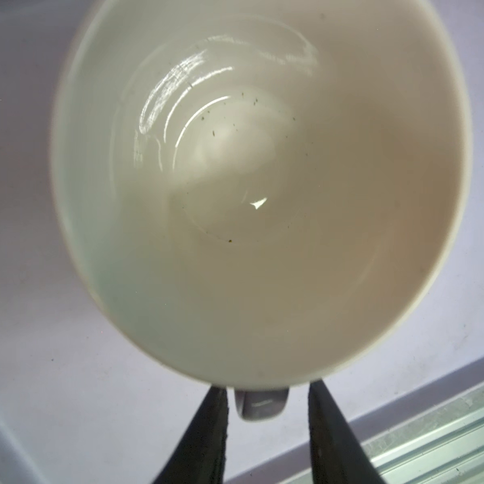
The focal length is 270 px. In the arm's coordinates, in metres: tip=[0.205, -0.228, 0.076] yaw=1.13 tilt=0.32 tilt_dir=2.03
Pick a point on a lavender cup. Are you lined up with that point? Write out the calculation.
Lavender cup: at (258, 188)
Going straight down, the gripper lands at: (243, 308)
Offset right in the picture ≈ 0.007 m
Offset up in the picture ≈ 0.063 m
Picture right, in the arm's axes = (cos(yaw), sin(yaw)) = (cos(1.13), sin(1.13)) = (0.427, 0.904)
Picture up, in the arm's axes = (-sin(yaw), cos(yaw)) = (-0.904, 0.427)
Move = offset right × picture right + offset up × picture up = 0.007 × (0.427, 0.904) + 0.063 × (-0.904, 0.427) = (-0.054, 0.033) m
Goal = tip + move = (0.205, -0.228) + (-0.054, 0.033) = (0.151, -0.195) m
Length of the move = √((-0.054)² + 0.033²) = 0.063 m
Lined up (within 0.02 m)? 0.063 ≥ 0.02, so no
